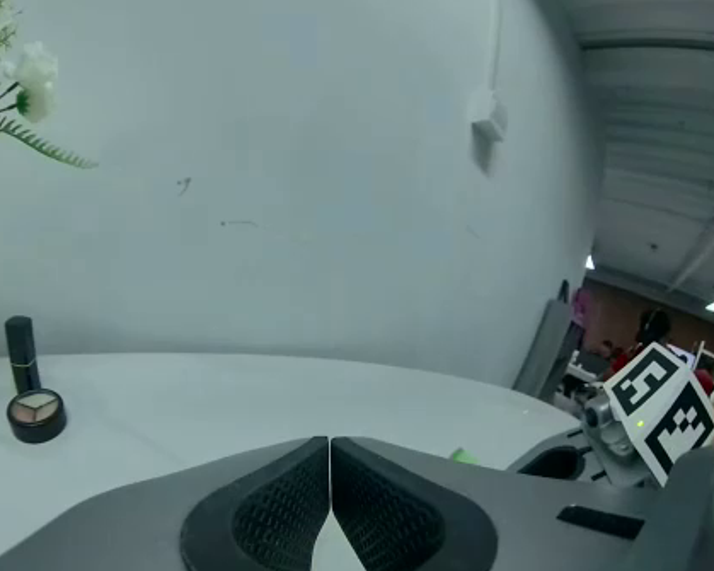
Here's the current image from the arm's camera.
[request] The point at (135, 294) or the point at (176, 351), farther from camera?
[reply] point at (176, 351)
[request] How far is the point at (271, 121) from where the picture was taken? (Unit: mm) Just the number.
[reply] 297
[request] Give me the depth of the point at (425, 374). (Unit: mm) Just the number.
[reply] 479
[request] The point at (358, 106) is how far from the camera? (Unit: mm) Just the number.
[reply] 360
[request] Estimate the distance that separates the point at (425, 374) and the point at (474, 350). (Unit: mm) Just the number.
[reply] 378
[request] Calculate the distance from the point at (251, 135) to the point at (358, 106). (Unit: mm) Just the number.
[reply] 174
